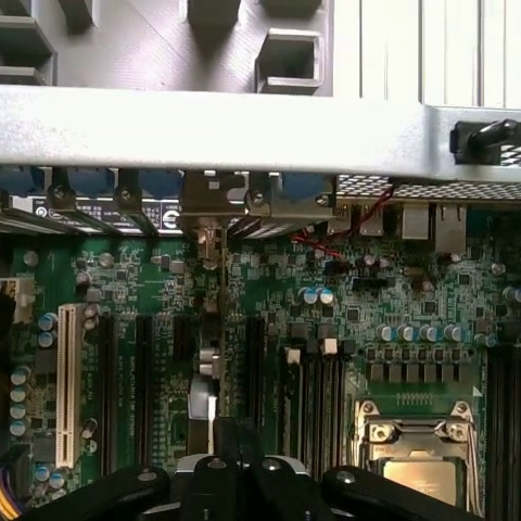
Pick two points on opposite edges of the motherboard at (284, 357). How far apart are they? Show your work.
Actual span ≈ 27.3 cm
Endpoints: (12, 352), (487, 361)
Apparent span = √((487 − 12)² + (361 − 352)²) = 475 px
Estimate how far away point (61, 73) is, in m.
0.25
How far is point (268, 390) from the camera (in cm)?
24.2
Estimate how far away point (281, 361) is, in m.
0.24
